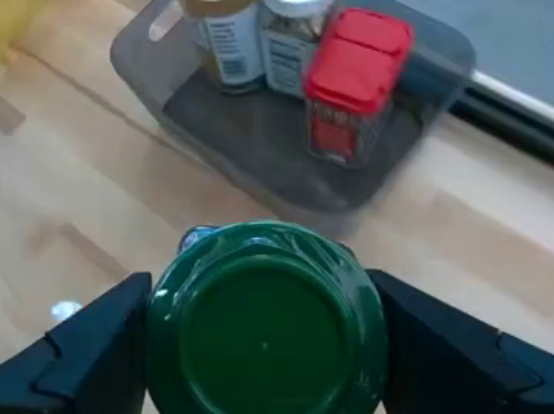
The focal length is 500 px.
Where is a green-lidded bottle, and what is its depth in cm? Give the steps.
Location: (269, 324)
Endpoints: (148, 346), (385, 346)
Size in the image = 385 - 148 = 237 px
Physical size ~ 4.3 cm
Depth = focal length * physical size / size in the image = 500 * 4.3 / 237 = 9.1 cm
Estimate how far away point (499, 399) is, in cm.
6.2
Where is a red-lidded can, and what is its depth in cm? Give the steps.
Location: (367, 45)
Endpoints: (324, 157), (376, 12)
Size in the image = sqrt((376 - 324)**2 + (157 - 12)**2) = 154 px
Physical size ~ 9.5 cm
Depth = focal length * physical size / size in the image = 500 * 9.5 / 154 = 30.8 cm
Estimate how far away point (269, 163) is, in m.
0.366
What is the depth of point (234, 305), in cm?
8.9
